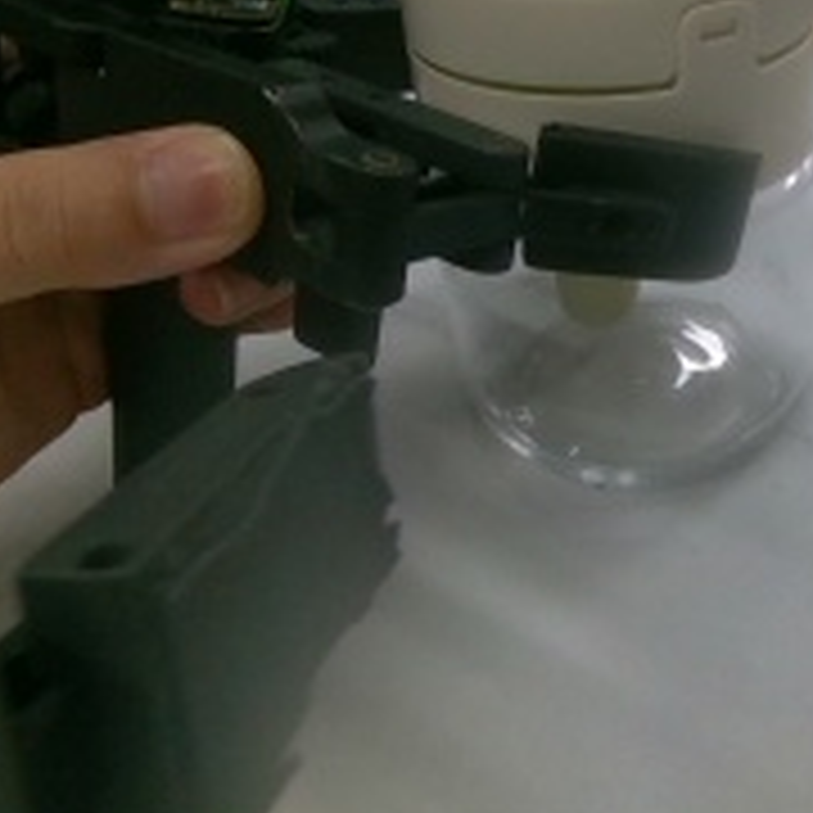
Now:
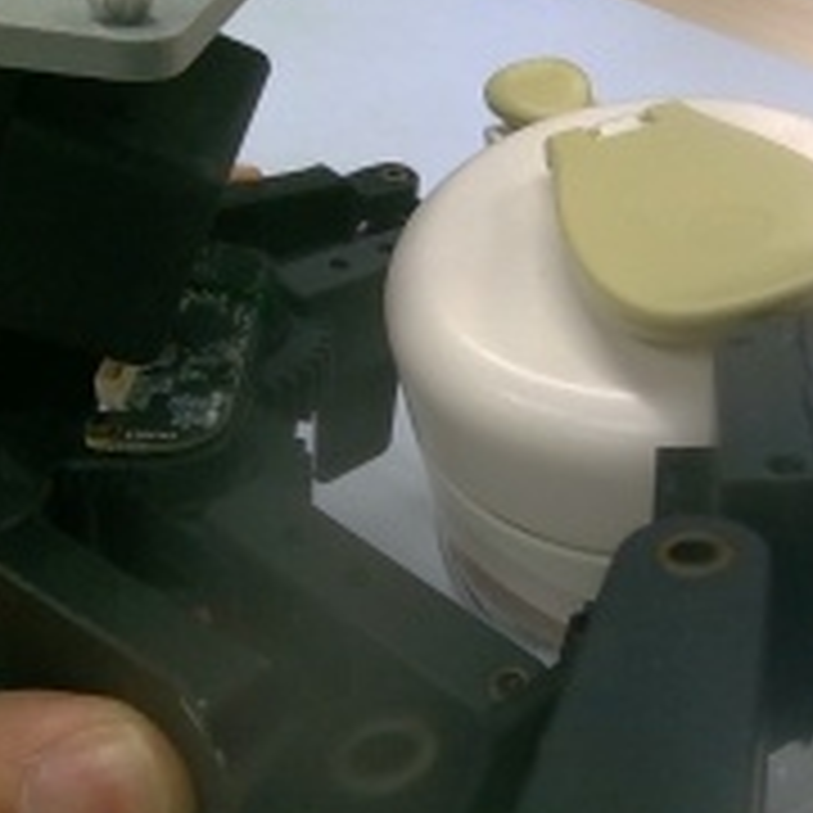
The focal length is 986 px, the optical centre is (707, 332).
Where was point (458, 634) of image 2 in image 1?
[459, 122]
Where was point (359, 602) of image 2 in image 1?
[383, 100]
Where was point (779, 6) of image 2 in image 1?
hidden
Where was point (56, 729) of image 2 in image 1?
[167, 133]
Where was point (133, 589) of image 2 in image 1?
[221, 55]
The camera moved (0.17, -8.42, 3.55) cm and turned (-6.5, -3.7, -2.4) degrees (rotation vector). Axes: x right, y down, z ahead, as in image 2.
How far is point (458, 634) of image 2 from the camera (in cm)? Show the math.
In image 1: (459, 122)
Lens distortion: small
Corrected for the turn = (459, 122) rotated by (6.5, 3.7, 2.4) degrees = (530, -4)
Disparity in y = -4 - 634 = -638 px
Pixels from centre = -4 - 332 = -336 px
Depth = (focal length * move down - pixels from centre * move ahead) / disparity = (986 * (-8.42) - (-336) * 3.55) / (-638) = (-8302.12 - (-1192.8)) / (-638) = -7109.32 / (-638) = 11.1 cm
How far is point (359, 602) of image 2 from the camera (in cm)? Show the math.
In image 1: (383, 100)
Lens distortion: small
Corrected for the turn = (383, 100) rotated by (6.5, 3.7, 2.4) degrees = (455, -29)
Disparity in y = -29 - 602 = -631 px
Pixels from centre = -29 - 332 = -361 px
Depth = (focal length * move down - pixels from centre * move ahead) / disparity = (986 * (-8.42) - (-361) * 3.55) / (-631) = (-8302.12 - (-1281.55)) / (-631) = -7020.57 / (-631) = 11.1 cm
